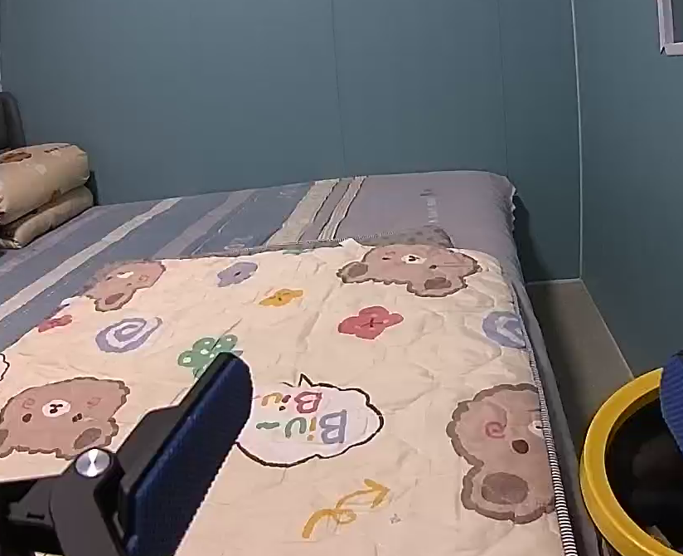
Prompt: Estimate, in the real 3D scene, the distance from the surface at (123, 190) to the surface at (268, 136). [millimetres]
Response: 764 mm

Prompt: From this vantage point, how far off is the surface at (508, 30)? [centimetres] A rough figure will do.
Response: 154 cm

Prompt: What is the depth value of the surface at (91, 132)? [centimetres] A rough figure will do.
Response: 207 cm

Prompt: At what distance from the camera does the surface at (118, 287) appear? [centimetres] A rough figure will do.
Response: 95 cm

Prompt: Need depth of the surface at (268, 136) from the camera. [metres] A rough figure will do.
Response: 1.89 m

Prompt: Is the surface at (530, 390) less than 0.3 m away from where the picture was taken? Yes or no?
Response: No

